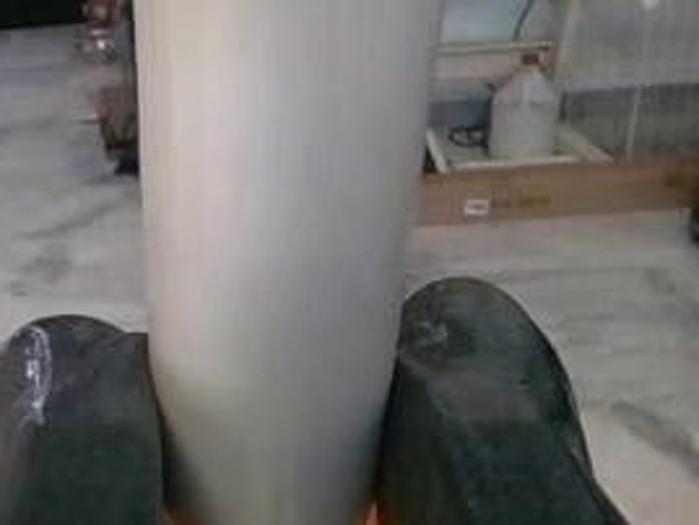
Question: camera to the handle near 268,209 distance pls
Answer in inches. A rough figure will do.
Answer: 3

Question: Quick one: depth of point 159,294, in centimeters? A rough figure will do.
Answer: 8

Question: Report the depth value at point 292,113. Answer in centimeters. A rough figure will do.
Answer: 7

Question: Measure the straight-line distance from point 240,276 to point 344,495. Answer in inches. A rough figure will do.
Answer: 1

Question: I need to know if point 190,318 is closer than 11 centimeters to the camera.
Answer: Yes

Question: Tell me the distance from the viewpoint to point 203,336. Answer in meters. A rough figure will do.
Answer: 0.08

